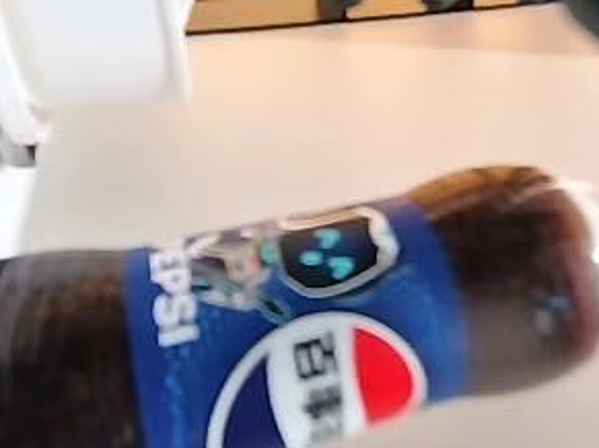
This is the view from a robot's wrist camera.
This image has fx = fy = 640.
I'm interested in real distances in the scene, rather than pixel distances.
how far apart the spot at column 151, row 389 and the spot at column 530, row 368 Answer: 3.5 inches
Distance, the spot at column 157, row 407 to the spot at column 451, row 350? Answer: 2.6 inches
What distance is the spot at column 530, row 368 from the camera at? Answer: 6.1 inches
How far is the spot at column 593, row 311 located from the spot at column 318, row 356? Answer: 2.7 inches
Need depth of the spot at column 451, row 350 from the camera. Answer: 6.0 inches
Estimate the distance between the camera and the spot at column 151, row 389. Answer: 5.9 inches
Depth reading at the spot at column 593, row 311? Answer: 5.9 inches
